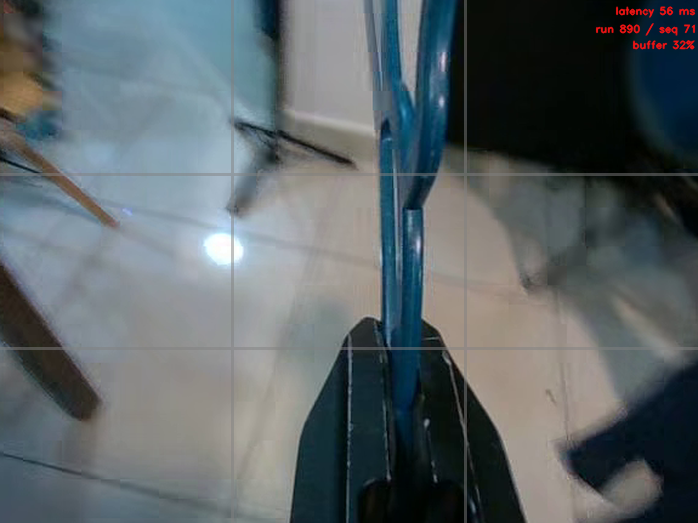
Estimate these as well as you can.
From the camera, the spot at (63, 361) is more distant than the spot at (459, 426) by 68.5 centimeters.
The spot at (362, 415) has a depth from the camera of 7.2 centimeters.
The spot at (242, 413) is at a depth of 87.5 centimeters.
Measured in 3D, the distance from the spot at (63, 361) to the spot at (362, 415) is 81.8 centimeters.
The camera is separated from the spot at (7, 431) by 82.5 centimeters.
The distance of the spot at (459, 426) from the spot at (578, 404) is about 102.1 centimeters.
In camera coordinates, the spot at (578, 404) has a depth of 96.0 centimeters.
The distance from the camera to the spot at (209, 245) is 109.0 centimeters.
